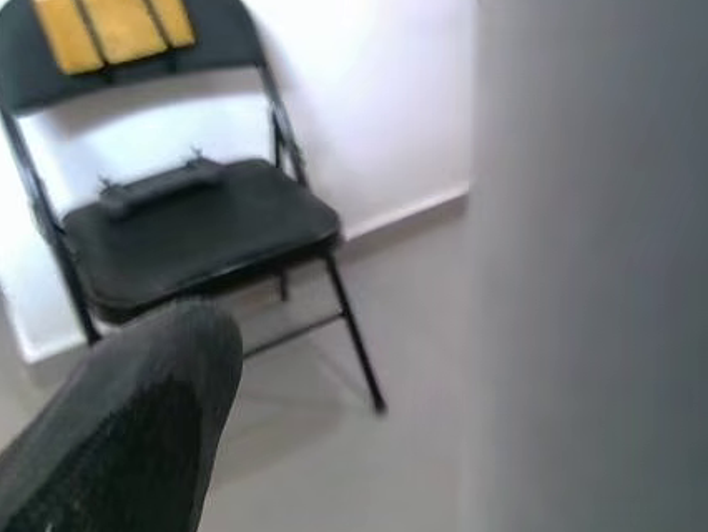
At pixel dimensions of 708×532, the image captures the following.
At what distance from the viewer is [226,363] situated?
0.314 feet

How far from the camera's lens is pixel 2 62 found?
100.5cm

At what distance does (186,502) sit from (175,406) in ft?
0.04

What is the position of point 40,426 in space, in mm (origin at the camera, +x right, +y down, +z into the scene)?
(-32, 16, 71)

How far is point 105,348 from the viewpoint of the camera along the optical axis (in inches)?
3.31

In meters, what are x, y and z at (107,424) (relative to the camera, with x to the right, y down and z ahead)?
(-0.025, 0.016, 0.070)

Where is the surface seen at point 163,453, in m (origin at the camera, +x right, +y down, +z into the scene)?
(-0.021, 0.021, 0.078)

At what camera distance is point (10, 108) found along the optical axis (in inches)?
40.05

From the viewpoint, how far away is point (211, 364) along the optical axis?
9.0 centimetres

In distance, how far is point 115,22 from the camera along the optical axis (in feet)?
3.40

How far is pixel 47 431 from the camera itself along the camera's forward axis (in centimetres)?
7.0

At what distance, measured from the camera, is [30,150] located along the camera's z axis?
3.560 ft

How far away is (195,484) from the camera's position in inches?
3.42
